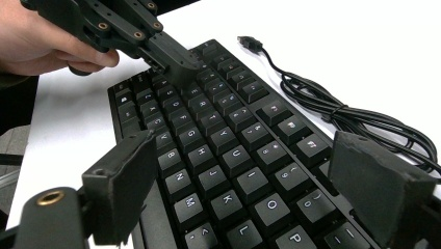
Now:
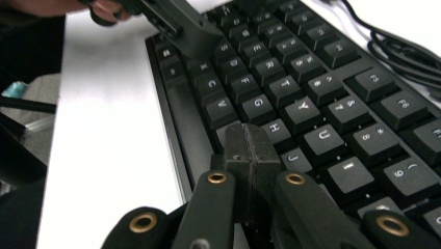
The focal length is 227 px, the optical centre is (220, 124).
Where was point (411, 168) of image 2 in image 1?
[292, 171]
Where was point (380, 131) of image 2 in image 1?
[275, 146]
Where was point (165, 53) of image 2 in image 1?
[123, 99]
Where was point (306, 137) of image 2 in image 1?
[223, 156]
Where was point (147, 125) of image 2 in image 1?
hidden
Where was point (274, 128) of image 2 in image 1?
[201, 151]
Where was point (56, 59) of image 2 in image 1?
[30, 110]
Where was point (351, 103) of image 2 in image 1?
[257, 127]
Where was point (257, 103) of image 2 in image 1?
[190, 133]
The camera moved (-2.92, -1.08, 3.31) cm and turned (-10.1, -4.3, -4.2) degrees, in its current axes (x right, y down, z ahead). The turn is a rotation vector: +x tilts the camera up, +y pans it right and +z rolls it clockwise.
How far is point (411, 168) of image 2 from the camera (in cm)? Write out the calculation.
In image 1: (292, 171)
Lens distortion: small
Without the rotation = (292, 171) rotated by (10.1, 4.3, 4.2) degrees = (307, 137)
Shift in x = 307 - 411 = -104 px
Pixels from centre = 307 - 220 = 87 px
Depth = (focal length * move right - pixels from centre * move ahead) / shift = (227 * (-2.92) - 87 * 3.31) / (-104) = (-662.84 - 287.97) / (-104) = -950.81 / (-104) = 9.1 cm
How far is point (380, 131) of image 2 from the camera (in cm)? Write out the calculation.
In image 1: (275, 146)
Lens distortion: small
Without the rotation = (275, 146) rotated by (10.1, 4.3, 4.2) degrees = (293, 111)
Shift in x = 293 - 380 = -87 px
Pixels from centre = 293 - 220 = 73 px
Depth = (focal length * move right - pixels from centre * move ahead) / shift = (227 * (-2.92) - 73 * 3.31) / (-87) = (-662.84 - 241.63) / (-87) = -904.47 / (-87) = 10.4 cm
